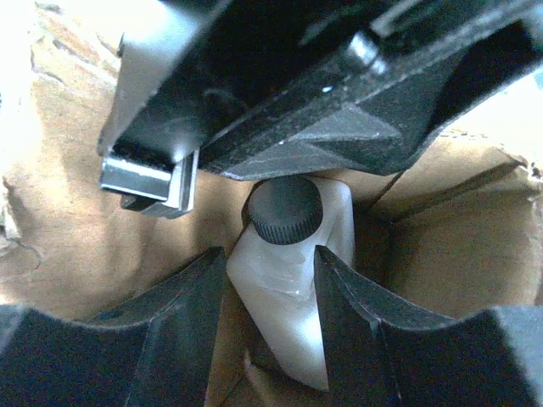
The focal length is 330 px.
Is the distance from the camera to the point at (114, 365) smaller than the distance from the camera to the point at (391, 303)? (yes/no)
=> yes
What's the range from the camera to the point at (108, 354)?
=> 4.9 centimetres
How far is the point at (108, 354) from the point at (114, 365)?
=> 0.5 centimetres
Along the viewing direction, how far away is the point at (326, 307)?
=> 11.8 centimetres
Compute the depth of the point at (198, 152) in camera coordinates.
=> 5.9 centimetres
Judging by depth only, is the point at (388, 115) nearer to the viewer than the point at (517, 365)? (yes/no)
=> no
